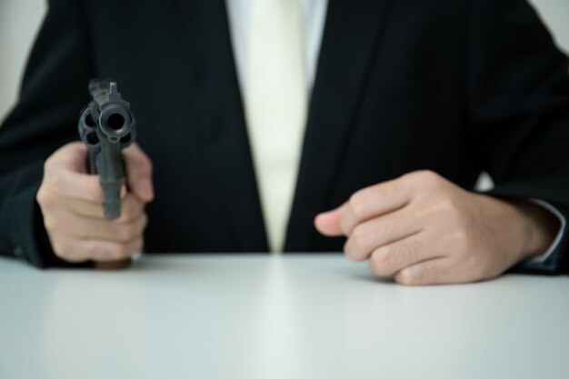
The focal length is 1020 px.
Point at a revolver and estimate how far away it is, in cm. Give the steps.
Location: (107, 139)
Edges: (104, 81), (113, 217)
Size in pixels = sqrt((113 - 104)^2 + (217 - 81)^2) = 136 px
Physical size: about 9.0 cm
Distance = focal length * physical size / size in pixels = 1020 * 9.0 / 136 = 67.5 cm
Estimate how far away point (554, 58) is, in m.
0.967
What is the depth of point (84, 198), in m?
0.753
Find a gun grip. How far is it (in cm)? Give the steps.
Location: (114, 264)
Edges: (94, 266), (132, 263)
Size in pixels = sqrt((132 - 94)^2 + (266 - 263)^2) = 38 px
Physical size: about 2.9 cm
Distance = focal length * physical size / size in pixels = 1020 * 2.9 / 38 = 77.8 cm
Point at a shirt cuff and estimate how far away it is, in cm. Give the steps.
Location: (555, 241)
Edges: (542, 264), (554, 207)
Size in pixels = sqrt((554 - 542)^2 + (264 - 207)^2) = 58 px
Physical size: about 4.5 cm
Distance = focal length * physical size / size in pixels = 1020 * 4.5 / 58 = 79.1 cm
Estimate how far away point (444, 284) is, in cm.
73.8
